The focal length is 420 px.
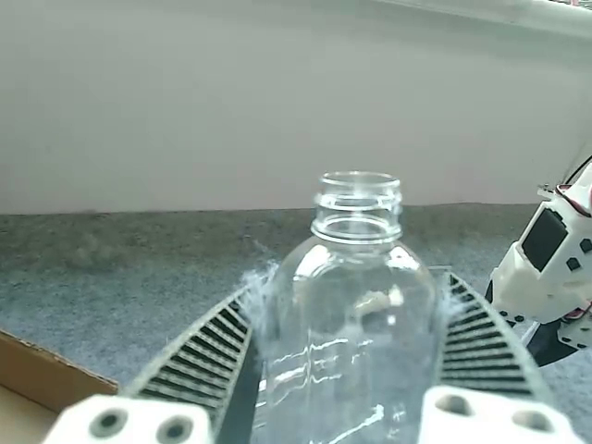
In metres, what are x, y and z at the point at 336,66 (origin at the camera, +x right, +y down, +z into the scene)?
(0.043, -0.163, 0.440)

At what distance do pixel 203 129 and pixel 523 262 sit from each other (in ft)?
1.032

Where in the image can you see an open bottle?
(356, 305)

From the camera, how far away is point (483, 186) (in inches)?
23.12

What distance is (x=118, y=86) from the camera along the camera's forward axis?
1.275 ft

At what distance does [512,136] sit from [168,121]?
0.439 m

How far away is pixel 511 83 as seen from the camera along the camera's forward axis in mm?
516

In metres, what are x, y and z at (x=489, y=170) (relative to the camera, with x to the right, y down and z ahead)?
(0.267, -0.070, 0.577)

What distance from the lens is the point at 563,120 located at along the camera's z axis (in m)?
0.570

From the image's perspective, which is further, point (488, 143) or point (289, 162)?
point (488, 143)

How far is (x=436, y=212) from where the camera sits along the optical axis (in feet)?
1.800

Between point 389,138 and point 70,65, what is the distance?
1.119 ft

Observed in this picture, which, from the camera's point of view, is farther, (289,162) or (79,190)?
(289,162)

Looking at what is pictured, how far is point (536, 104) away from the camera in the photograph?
0.544m

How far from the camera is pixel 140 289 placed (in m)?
0.340

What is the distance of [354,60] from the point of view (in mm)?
443

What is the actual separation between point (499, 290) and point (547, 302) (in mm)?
27

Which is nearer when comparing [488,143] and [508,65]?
[508,65]
